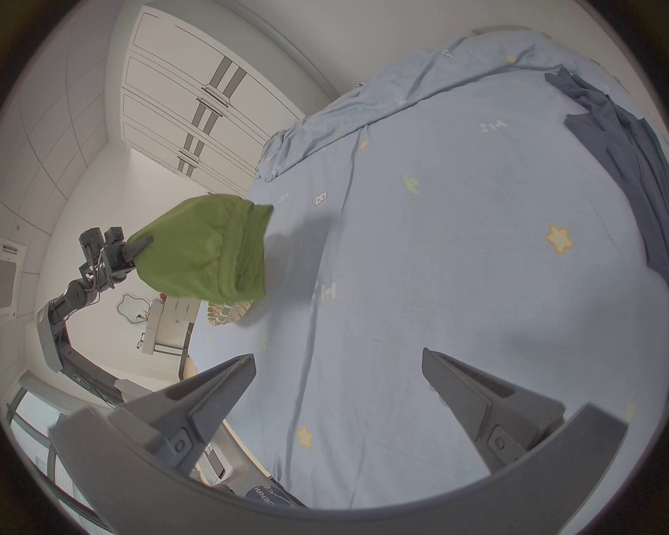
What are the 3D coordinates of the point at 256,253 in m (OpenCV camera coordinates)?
(-0.133, -0.025, 0.293)

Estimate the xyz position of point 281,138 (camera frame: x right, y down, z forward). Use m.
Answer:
(-0.292, -0.714, 0.843)

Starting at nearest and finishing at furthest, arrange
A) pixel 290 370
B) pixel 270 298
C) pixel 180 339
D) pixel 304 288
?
pixel 290 370
pixel 304 288
pixel 270 298
pixel 180 339

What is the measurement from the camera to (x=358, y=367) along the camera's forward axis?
216 millimetres

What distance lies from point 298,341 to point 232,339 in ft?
0.93

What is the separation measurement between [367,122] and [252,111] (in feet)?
3.29

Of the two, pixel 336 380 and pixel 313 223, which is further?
pixel 313 223

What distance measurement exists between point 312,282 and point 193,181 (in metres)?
2.33

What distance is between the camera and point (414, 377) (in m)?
0.17

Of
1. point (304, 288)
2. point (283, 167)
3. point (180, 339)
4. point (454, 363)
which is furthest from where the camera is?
point (180, 339)

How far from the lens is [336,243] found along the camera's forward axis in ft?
1.09

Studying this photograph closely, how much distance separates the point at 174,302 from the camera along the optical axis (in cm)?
215.5

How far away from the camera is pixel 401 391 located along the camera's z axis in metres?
0.17

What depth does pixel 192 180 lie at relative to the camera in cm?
164.4

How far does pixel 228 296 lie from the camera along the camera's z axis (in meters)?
0.27

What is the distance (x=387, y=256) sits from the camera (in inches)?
10.00

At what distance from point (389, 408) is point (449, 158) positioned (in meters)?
0.38

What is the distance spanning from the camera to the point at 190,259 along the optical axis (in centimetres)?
24.1

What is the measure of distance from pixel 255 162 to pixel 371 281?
64.24 inches

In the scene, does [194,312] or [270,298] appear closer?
[270,298]

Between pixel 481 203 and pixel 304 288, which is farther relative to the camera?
pixel 304 288

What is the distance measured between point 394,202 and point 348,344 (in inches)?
9.25

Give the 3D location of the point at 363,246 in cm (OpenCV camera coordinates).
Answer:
(4.9, -3.5, 28.9)
